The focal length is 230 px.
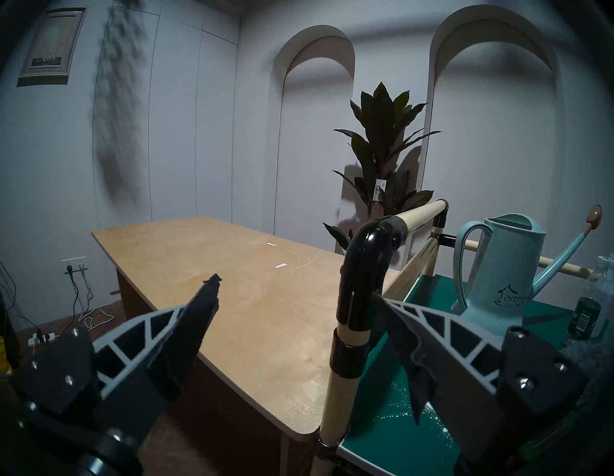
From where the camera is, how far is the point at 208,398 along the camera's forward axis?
1.008 meters

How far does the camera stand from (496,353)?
0.056 m

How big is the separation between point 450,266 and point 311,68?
191.4cm

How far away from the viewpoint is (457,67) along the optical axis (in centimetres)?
125.6

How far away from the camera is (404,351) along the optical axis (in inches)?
3.36

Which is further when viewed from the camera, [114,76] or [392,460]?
[114,76]

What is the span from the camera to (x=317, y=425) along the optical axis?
0.812 ft

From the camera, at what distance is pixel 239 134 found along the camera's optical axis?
7.245 feet

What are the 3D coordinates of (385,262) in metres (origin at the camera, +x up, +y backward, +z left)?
(-0.019, -0.170, -0.061)

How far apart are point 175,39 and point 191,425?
8.324 ft

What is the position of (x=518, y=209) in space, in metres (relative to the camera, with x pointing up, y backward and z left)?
(0.159, -1.195, -1.290)

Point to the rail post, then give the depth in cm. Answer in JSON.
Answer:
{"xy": [360, 286], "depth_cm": 16.8}

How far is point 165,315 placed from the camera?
7.9 cm

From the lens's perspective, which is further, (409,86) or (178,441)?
(409,86)

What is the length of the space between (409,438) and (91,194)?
2.035 m

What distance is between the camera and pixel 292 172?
2.140 meters

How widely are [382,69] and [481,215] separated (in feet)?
3.664

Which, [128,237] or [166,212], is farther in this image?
[166,212]
